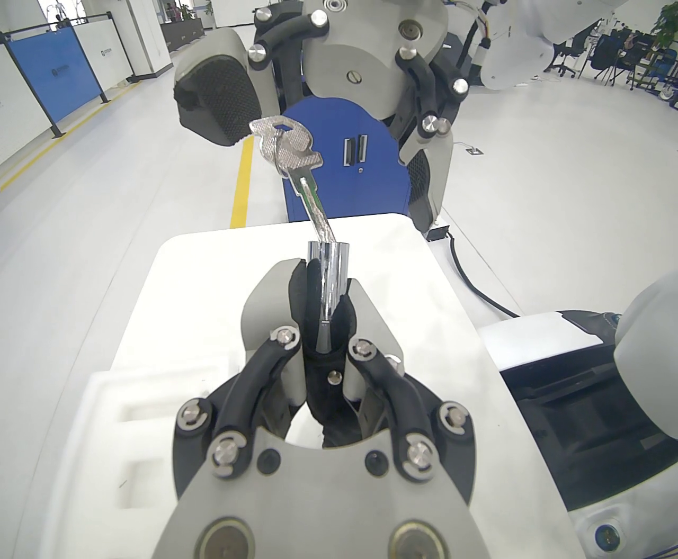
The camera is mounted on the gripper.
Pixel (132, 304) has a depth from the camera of 120 centimetres.
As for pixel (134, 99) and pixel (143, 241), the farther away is pixel (134, 99).
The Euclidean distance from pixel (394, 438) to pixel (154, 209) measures 211 centimetres.
